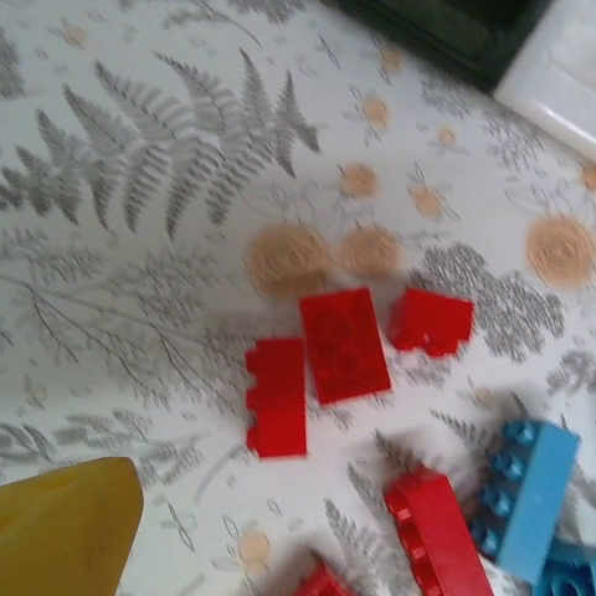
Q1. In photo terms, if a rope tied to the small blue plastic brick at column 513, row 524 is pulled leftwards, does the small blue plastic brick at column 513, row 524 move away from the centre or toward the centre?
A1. toward the centre

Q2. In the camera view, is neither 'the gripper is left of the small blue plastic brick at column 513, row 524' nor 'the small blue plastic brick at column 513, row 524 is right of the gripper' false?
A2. yes

